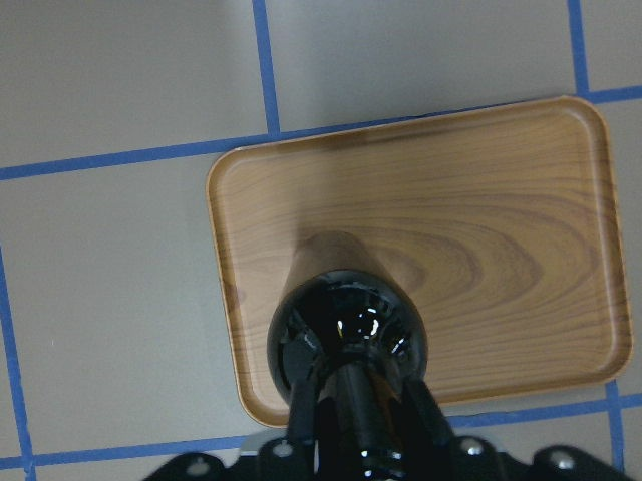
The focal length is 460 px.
Does the robot need to move its hand up or down, as its camera sees things, to point at the wooden tray seen at (502,230)? Up
How far does the wooden tray seen at (502,230) sit to either side of the jaws? 127 mm right
gap between jaw tips and the near-black wine bottle seen at (346,325)? 37 mm
if the hand moves 300 mm straight ahead, does it still fall short of the wooden tray seen at (502,230)
(Y/N) N
